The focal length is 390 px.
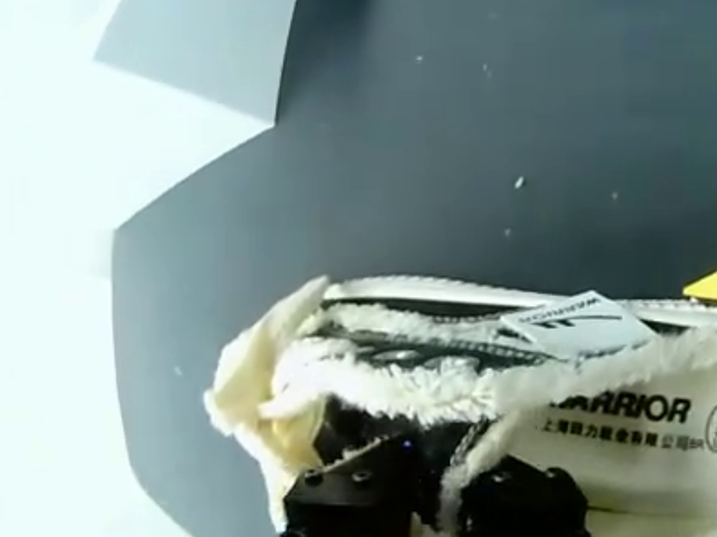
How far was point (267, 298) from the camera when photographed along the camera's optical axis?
0.25 m

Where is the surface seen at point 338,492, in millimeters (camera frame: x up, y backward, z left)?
(-51, -77, 6)

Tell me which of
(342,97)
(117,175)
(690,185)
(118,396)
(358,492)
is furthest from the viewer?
(118,396)

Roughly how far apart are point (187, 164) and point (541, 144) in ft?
0.89

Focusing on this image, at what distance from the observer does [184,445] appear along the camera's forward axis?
0.33 meters

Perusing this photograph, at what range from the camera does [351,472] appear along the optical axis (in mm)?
86

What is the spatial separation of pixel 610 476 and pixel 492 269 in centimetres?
9.8

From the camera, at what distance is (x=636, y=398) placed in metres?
0.09

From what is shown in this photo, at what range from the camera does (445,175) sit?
176 millimetres

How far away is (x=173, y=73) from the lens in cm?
18.7

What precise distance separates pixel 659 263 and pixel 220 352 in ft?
0.94

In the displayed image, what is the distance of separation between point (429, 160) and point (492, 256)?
2.31 inches

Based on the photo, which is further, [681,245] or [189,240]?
[189,240]

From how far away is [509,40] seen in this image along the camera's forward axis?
0.16 m

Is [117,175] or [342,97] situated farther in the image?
[117,175]

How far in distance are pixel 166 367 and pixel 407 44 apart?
355 millimetres

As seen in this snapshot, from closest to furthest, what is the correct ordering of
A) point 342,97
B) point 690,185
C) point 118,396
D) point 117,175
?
point 690,185
point 342,97
point 117,175
point 118,396

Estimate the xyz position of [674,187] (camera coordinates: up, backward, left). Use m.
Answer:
(0.036, -0.112, -0.122)

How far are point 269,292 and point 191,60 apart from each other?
0.16 metres

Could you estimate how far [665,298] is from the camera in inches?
4.41

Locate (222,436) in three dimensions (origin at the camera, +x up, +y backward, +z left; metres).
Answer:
(-0.133, -0.282, 0.118)

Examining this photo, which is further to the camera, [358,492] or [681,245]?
[681,245]

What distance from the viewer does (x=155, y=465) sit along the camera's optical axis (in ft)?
1.30
